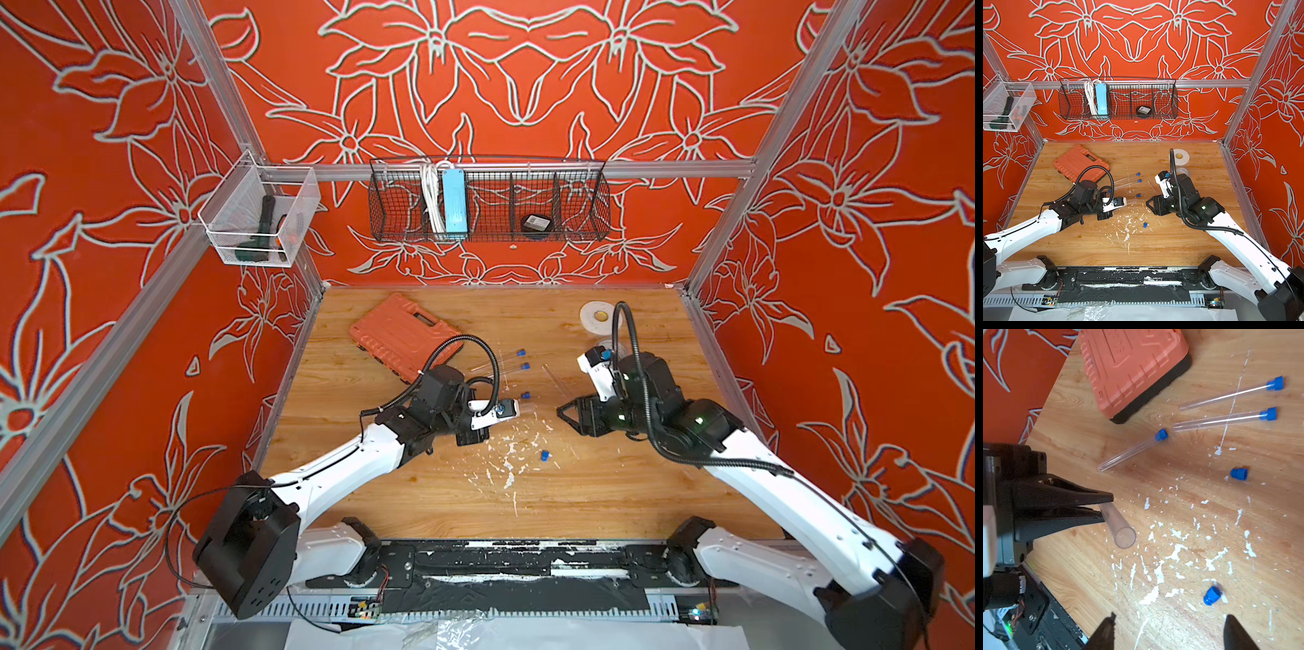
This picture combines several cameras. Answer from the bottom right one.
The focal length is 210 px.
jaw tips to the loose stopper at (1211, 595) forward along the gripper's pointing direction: 4.9 inches.
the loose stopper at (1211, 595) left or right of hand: Right.
